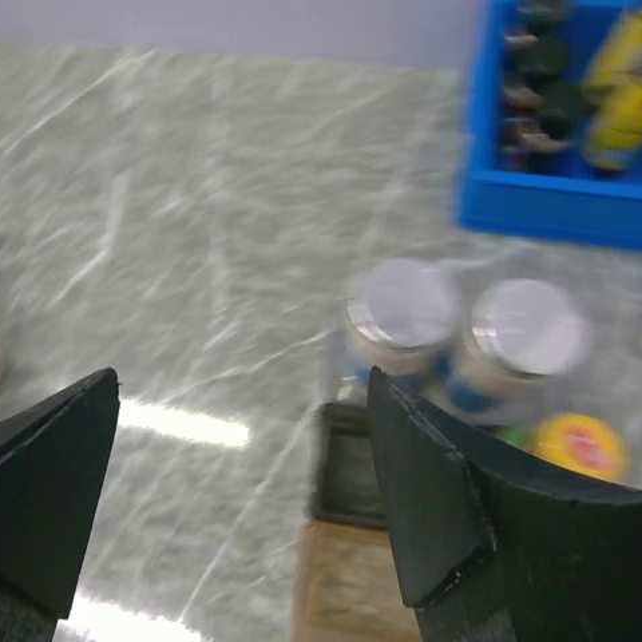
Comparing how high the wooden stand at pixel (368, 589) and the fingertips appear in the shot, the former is lower.
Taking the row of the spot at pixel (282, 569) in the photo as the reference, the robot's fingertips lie above it.
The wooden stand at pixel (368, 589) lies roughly 31.2 cm from the fingertips.
